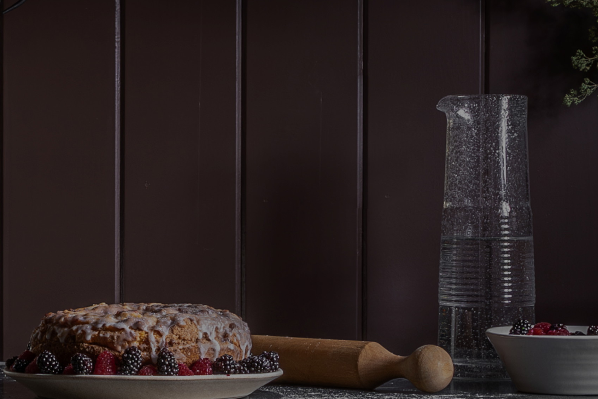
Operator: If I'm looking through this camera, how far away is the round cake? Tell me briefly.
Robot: It's roughly 1.42m from the lens.
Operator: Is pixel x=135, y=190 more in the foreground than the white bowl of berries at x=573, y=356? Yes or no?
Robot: no
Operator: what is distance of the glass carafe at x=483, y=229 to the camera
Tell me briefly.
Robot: Maybe 1.60m.
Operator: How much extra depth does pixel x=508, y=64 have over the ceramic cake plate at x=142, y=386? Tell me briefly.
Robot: Depth difference is 0.38m.
